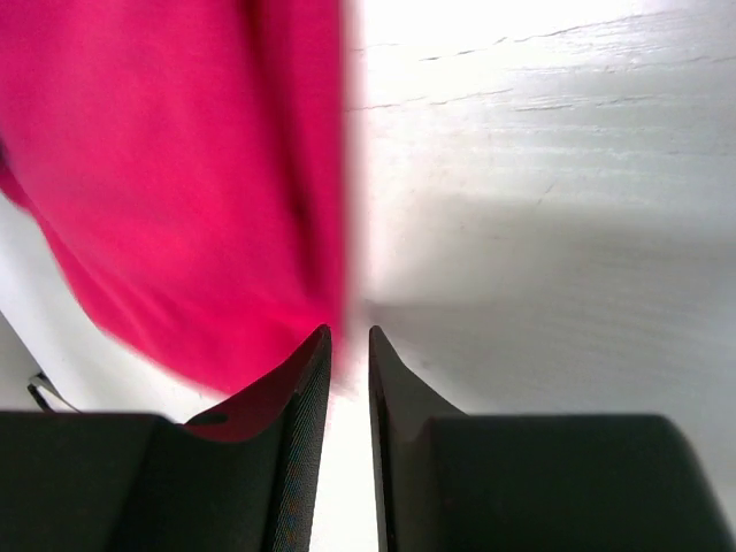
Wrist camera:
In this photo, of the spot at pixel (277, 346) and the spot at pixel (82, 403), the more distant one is the spot at pixel (82, 403).
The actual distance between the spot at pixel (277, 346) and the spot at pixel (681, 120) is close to 6.1 in.
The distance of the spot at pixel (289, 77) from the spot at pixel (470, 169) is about 2.2 in.
